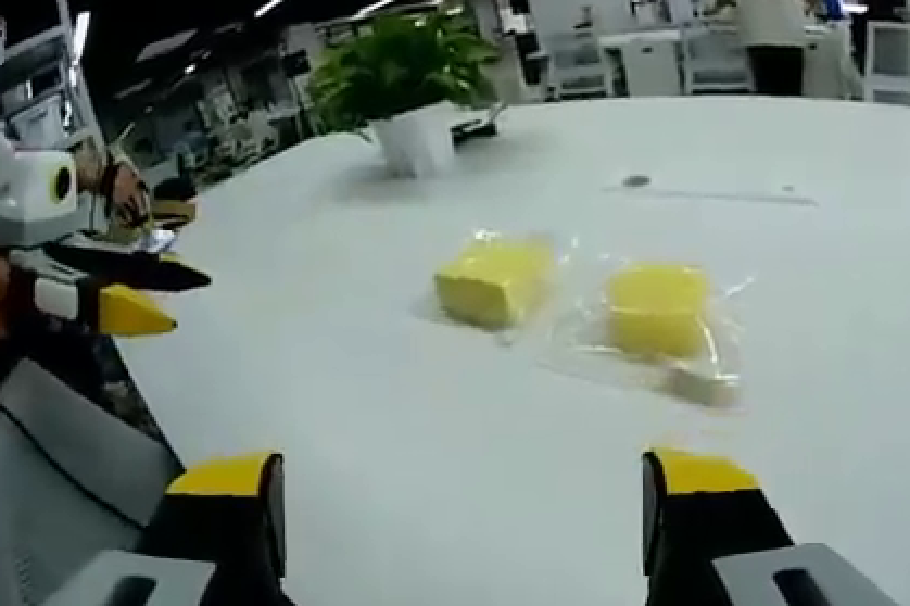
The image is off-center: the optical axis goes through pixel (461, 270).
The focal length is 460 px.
quick one: x, y, z of the potted plant from the camera in meters? axes x right, y down, z forward.
=> [-0.127, -0.308, 0.741]
